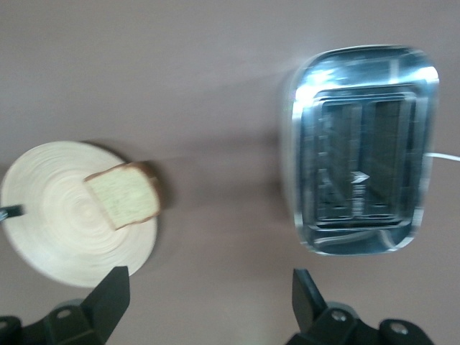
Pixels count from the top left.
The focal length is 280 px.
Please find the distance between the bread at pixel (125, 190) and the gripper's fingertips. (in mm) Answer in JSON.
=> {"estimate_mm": 377}
